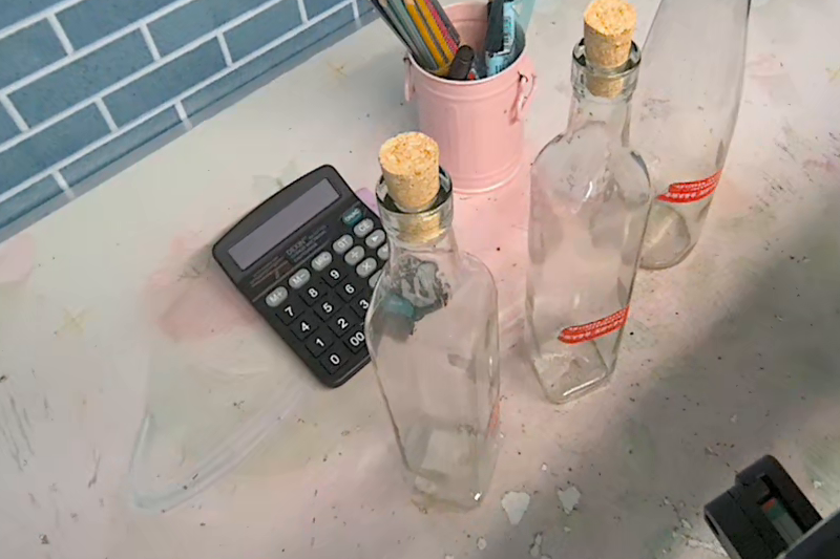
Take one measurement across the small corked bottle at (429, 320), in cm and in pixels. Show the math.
True size ≈ 6.1 cm
Edges: (365, 320), (497, 320)
Apparent size = 497 − 365 = 132 px
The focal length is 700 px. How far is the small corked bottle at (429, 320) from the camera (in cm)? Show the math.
Distance from the camera = focal length × true size ÷ apparent size = 700 × 6.1 ÷ 132 = 32.3 cm
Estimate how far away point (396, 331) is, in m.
0.320
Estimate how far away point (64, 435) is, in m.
0.501
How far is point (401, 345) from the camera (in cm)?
32.3
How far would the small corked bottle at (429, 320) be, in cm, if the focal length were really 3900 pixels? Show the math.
Distance from the camera = focal length × true size ÷ apparent size = 3900 × 6.1 ÷ 132 = 180.2 cm
